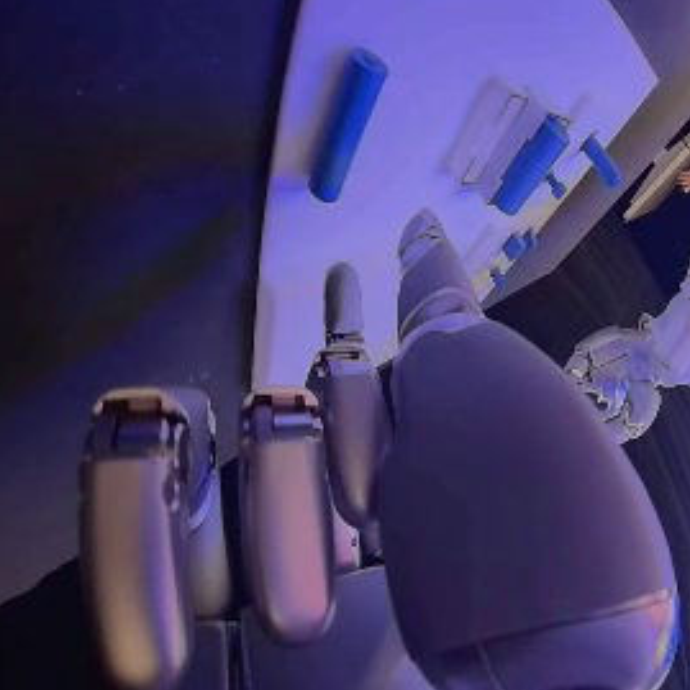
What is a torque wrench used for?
A torque wrench is used to tighten a nut or bolt to a specific torque.
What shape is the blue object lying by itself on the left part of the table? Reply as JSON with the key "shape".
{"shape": "cylinder"}
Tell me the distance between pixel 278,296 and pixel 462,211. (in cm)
14.5 cm
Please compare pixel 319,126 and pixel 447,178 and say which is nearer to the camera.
pixel 319,126
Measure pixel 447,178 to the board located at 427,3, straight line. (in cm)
10.6 cm
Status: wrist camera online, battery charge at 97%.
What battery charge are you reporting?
My battery charge is at 97%.
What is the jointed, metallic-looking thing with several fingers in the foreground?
It is my own robotic hand.
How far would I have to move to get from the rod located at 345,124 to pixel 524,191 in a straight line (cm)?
14.1 cm
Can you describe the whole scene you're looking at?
My robotic hand is in the foreground, reaching toward a pale table under bluish-purple lighting. Several blue objects are laid out on the table, and another robotic hand is visible off to the right. The surroundings are mostly dark.
